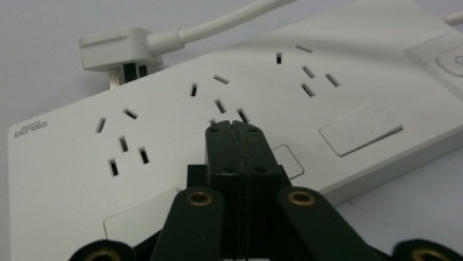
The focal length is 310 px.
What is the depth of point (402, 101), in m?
0.126
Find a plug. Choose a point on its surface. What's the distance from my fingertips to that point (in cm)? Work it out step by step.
Where the fingertips would meet: at (227, 145), depth ≈ 11.2 cm
Plug: at (122, 52), depth ≈ 15.0 cm
Forward = object depth - fingertip depth = 15.0 - 11.2 = 3.8 cm
Right of the fingertips ≈ -4.7 cm
Down from the fingertips ≈ -4.3 cm
Straight-line distance = √(forward² + right² + down²) = √(3.8² + (-4.7)² + (-4.3)²) = 7.4 cm
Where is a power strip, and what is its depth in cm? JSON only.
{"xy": [369, 89], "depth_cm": 13.1}
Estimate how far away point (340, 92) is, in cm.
13.2
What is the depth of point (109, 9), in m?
0.229
